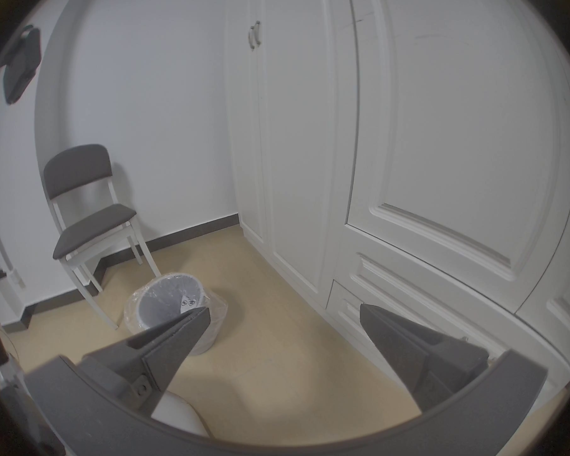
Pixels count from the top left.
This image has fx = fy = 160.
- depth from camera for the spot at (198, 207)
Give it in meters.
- 1.08 meters, roughly.
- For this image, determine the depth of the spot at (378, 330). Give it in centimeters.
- Close to 7 centimeters.
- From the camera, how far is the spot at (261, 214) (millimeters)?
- It's about 755 millimeters away.
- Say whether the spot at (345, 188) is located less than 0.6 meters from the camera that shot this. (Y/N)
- Y
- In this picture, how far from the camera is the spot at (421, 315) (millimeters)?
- Somewhere near 246 millimeters.
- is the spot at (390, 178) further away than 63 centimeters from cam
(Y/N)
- N
